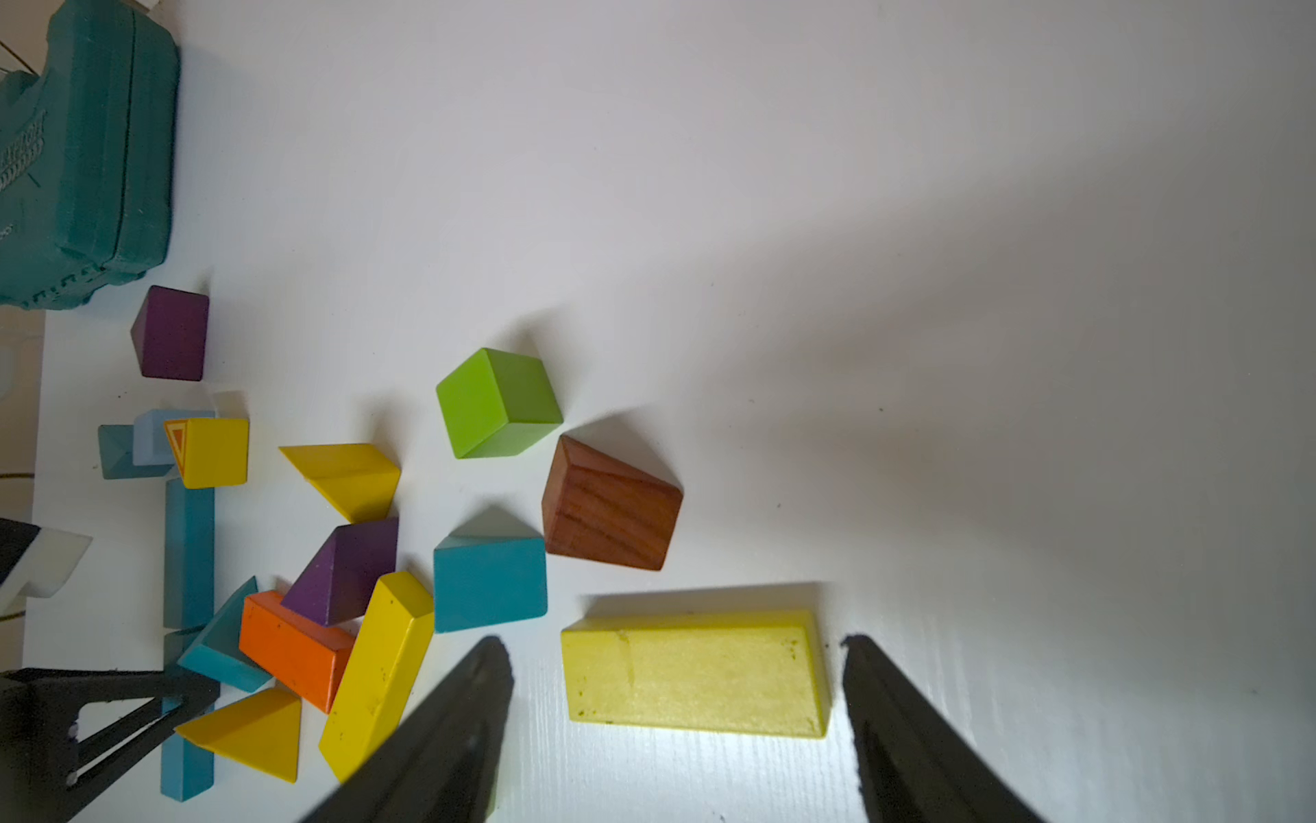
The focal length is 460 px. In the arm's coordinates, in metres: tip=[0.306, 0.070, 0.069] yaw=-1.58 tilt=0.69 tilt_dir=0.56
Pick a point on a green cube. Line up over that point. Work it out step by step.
Green cube: pixel (495, 398)
Where the gripper would land: (749, 587)
Gap right in the picture ≈ -0.084 m
Gap up in the picture ≈ 0.058 m
Picture right, in the arm's axes = (cos(yaw), sin(yaw)) = (cos(-1.58), sin(-1.58)) = (-0.009, -1.000)
Picture up, in the arm's axes = (-sin(yaw), cos(yaw)) = (1.000, -0.009)
Move = gap right × picture right + gap up × picture up = -0.084 × (-0.009, -1.000) + 0.058 × (1.000, -0.009) = (0.059, 0.083) m
New position = tip + move = (0.306, 0.070) + (0.059, 0.083) = (0.365, 0.153) m
Length of the move = √(0.059² + 0.083²) = 0.102 m
Lined up to begin with (within 0.02 m)? 0.102 ≥ 0.02, so no
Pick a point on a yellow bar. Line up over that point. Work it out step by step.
Yellow bar: pixel (710, 673)
Where the gripper would land: (749, 587)
Gap right in the picture ≈ -0.010 m
Gap up in the picture ≈ -0.022 m
Picture right, in the arm's axes = (cos(yaw), sin(yaw)) = (cos(-1.58), sin(-1.58)) = (-0.009, -1.000)
Picture up, in the arm's axes = (-sin(yaw), cos(yaw)) = (1.000, -0.009)
Move = gap right × picture right + gap up × picture up = -0.010 × (-0.009, -1.000) + (-0.022) × (1.000, -0.009) = (-0.022, 0.010) m
New position = tip + move = (0.306, 0.070) + (-0.022, 0.010) = (0.284, 0.080) m
Length of the move = √((-0.022)² + 0.010²) = 0.024 m
Lined up to begin with (within 0.02 m)? 0.024 ≥ 0.02, so no
